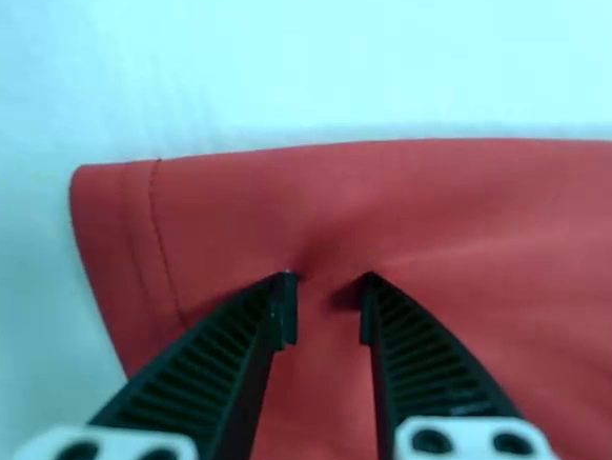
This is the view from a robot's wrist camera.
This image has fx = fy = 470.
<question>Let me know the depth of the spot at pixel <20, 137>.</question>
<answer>123 millimeters</answer>
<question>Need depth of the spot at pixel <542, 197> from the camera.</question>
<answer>126 millimeters</answer>
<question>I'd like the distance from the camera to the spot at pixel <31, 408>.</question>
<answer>151 millimeters</answer>
